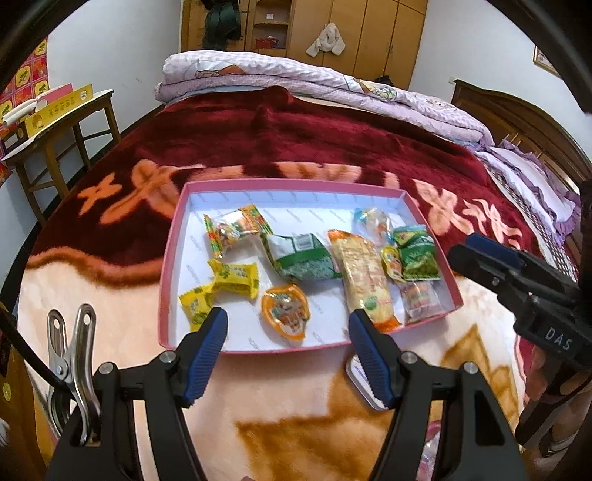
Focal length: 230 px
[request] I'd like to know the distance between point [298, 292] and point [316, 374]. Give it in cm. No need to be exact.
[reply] 7 centimeters
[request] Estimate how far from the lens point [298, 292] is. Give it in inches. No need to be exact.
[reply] 7 inches
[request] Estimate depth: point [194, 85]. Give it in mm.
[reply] 714 millimeters
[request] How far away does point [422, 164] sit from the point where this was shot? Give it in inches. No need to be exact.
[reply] 18 inches
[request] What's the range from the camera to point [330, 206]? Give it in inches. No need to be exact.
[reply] 11 inches
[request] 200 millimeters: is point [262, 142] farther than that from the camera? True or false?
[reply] true
